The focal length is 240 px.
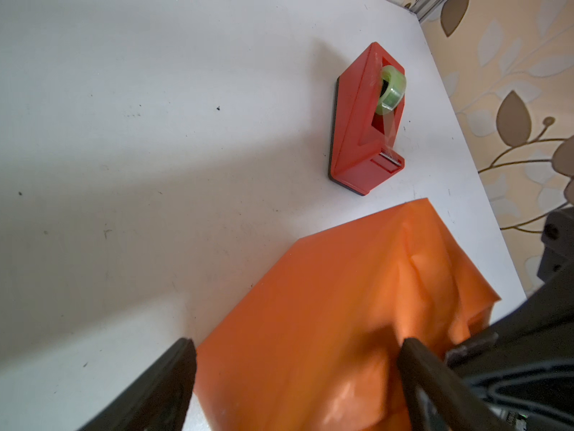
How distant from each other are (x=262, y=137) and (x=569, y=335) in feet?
0.79

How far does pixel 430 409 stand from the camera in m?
0.08

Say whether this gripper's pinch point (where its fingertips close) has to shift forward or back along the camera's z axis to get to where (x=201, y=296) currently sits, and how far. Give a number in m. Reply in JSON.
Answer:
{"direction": "forward", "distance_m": 0.089}

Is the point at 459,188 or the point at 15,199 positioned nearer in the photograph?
the point at 15,199

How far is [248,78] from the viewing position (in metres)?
0.26

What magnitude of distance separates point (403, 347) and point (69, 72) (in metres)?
0.26

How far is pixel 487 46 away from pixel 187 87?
66.6cm

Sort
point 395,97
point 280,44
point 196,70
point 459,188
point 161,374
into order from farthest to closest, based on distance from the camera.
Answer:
point 459,188 → point 280,44 → point 395,97 → point 196,70 → point 161,374

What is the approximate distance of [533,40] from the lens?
18.16 inches

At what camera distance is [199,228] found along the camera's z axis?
0.19m

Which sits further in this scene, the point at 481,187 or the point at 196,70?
the point at 481,187

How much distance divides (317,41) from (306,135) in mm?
151

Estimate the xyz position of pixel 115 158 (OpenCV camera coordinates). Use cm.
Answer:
(-12.2, -3.8, 17.7)

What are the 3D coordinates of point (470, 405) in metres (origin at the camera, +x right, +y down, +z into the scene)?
(0.047, 0.046, 0.059)

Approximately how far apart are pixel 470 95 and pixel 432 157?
278 millimetres

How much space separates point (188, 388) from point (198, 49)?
0.26 m

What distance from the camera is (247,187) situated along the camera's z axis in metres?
0.22

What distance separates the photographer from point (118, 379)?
150mm

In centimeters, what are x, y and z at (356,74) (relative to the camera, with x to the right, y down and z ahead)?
(8.5, -16.0, 28.9)

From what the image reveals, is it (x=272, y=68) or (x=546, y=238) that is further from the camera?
(x=272, y=68)

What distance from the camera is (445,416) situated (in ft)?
0.21

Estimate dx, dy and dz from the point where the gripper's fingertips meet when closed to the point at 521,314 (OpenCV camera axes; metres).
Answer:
(0.104, -0.009, 0.011)

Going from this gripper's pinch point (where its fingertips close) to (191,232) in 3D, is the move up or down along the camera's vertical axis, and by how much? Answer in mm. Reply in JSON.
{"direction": "up", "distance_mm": 39}

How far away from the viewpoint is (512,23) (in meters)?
0.48

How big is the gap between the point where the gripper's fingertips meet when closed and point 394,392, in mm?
44

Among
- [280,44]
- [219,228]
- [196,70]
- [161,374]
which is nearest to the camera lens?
[161,374]

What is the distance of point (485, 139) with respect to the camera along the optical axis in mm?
552
